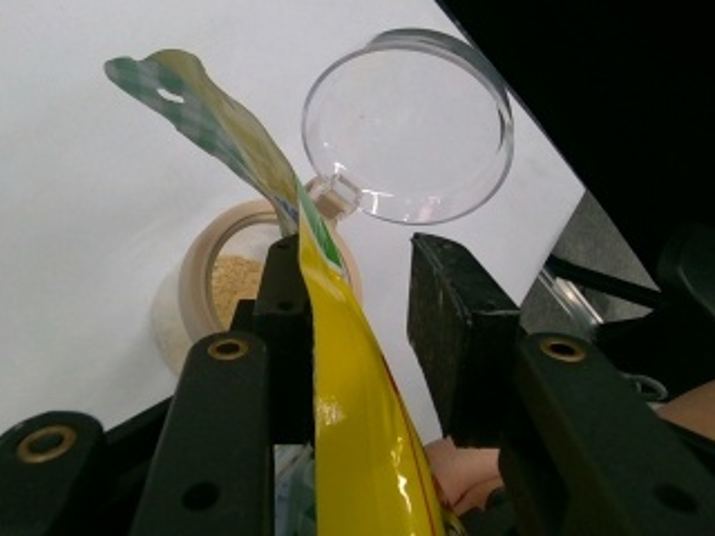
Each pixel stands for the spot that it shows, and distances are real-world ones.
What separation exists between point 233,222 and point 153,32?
184 mm

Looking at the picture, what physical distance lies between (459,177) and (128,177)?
18.8 centimetres

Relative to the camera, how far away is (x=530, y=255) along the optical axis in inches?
16.99

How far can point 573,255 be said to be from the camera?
62.78 inches

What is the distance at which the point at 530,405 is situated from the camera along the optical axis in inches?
2.88

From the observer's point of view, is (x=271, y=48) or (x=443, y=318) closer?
(x=443, y=318)

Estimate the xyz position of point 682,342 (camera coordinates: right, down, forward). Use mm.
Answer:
(250, 58, 396)

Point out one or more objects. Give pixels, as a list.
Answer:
- small open jar (224, 282)

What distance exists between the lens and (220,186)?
0.976 feet

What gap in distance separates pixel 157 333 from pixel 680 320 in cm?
37.5

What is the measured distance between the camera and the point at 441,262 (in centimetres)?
9.7

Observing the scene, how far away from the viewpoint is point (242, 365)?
0.070 metres

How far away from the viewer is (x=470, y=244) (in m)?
0.398

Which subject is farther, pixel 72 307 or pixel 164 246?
pixel 164 246

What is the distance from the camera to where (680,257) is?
0.374 metres

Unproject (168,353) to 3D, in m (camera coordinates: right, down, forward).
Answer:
(-0.103, 0.047, 0.257)

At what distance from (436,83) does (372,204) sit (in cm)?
6.1

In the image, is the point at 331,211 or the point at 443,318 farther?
the point at 331,211
